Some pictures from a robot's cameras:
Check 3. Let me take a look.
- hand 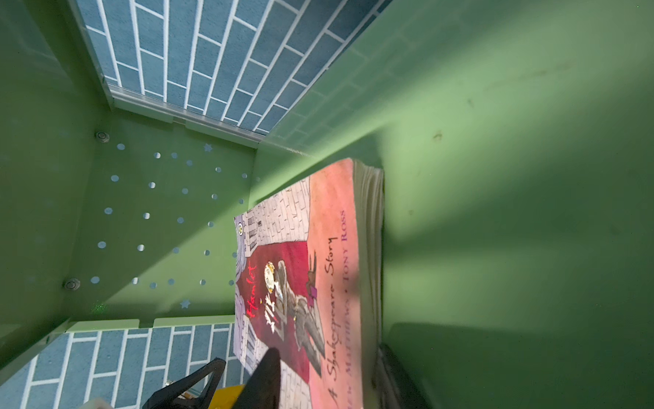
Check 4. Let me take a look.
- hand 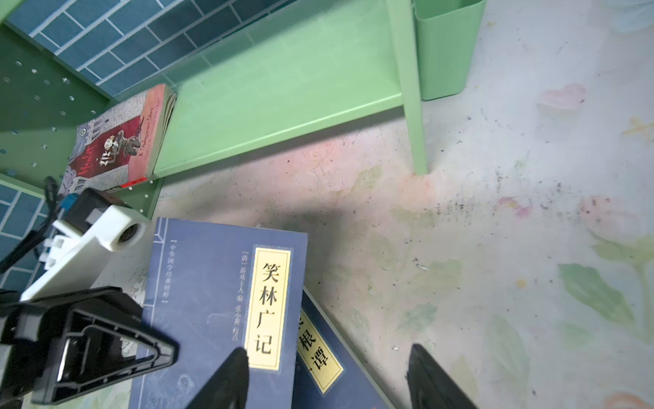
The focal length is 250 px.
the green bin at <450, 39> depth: 260 millimetres
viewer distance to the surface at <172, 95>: 336 millimetres
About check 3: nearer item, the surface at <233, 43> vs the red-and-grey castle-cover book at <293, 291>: the red-and-grey castle-cover book at <293, 291>
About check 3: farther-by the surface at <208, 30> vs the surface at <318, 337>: 298 millimetres
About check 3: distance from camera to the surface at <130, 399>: 478 millimetres
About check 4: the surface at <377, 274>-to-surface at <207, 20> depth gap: 268 millimetres
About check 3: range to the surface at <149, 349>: 509 millimetres
